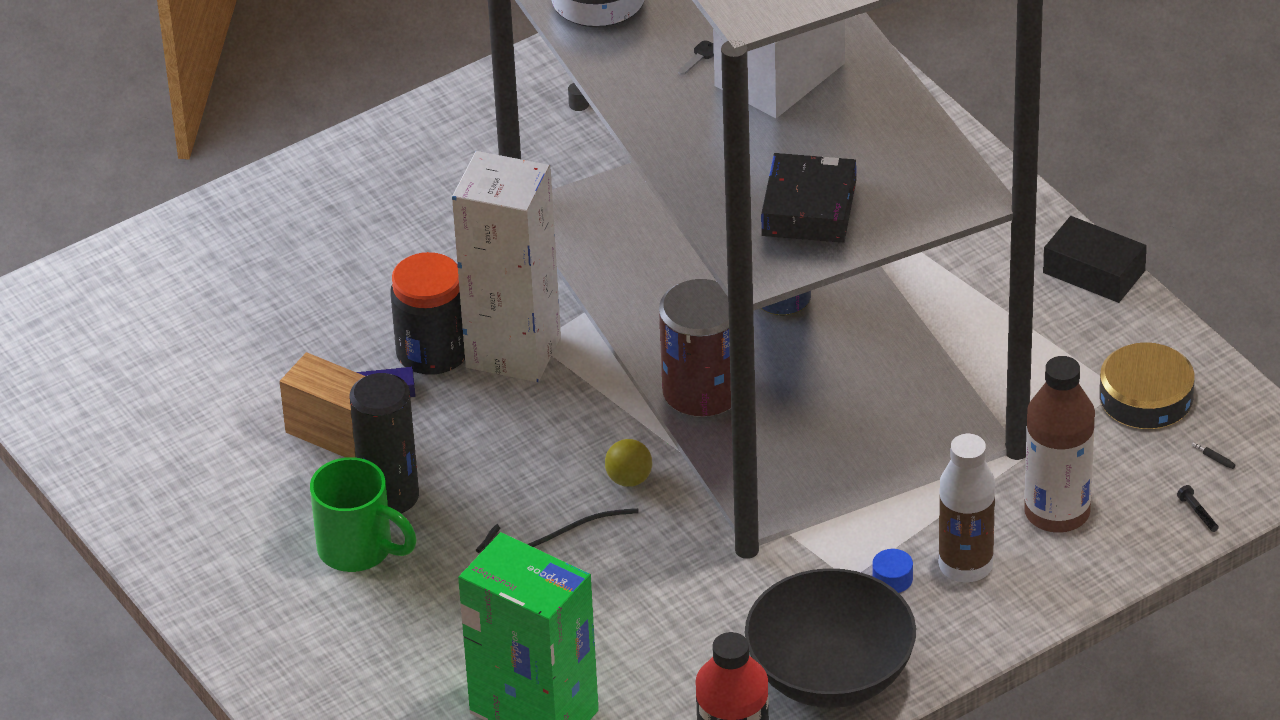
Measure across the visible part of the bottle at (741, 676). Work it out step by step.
Actual span ≈ 5.8 cm
Edge pixels: (696, 676), (766, 676)
Apparent span = 766 - 696 = 70 px
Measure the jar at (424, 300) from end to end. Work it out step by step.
Actual span ≈ 11.2 cm
Edge pixels: (421, 253), (431, 374)
Apparent span = sqrt((431 - 421)^2 + (374 - 253)^2) = 121 px
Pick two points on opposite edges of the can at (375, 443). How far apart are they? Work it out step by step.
Actual span ≈ 5.1 cm
Edge pixels: (355, 446), (413, 440)
Apparent span = sqrt((413 - 355)^2 + (446 - 440)^2) = 58 px
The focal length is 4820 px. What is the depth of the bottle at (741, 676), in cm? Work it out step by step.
Depth = focal length * actual span / apparent span = 4820 * 5.8 / 70 = 399.4 cm
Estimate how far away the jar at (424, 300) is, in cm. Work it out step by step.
Depth = focal length * actual span / apparent span = 4820 * 11.2 / 121 = 446.1 cm
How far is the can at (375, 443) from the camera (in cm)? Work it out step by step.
Depth = focal length * actual span / apparent span = 4820 * 5.1 / 58 = 423.8 cm
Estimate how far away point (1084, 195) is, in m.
5.717
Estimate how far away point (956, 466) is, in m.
4.149
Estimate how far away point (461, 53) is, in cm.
594.3
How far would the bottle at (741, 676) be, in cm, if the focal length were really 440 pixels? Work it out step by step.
Depth = focal length * actual span / apparent span = 440 * 5.8 / 70 = 36.5 cm
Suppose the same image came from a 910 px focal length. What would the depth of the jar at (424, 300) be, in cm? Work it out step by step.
Depth = focal length * actual span / apparent span = 910 * 11.2 / 121 = 84.2 cm
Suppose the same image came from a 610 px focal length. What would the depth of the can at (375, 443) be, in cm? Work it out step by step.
Depth = focal length * actual span / apparent span = 610 * 5.1 / 58 = 53.6 cm
